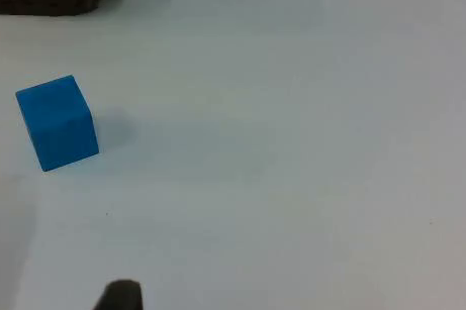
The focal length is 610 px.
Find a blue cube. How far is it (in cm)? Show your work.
Pixel: (55, 110)
Edges: (45, 82), (72, 161)
Size in the image = sqrt((72 - 45)**2 + (161 - 82)**2) = 83 px
Real size ~ 6.7 cm
Distance from the camera = focal length * real size / size in the image = 610 * 6.7 / 83 = 49.2 cm
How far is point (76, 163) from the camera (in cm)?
50.9
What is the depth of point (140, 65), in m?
0.585
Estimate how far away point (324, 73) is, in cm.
56.8
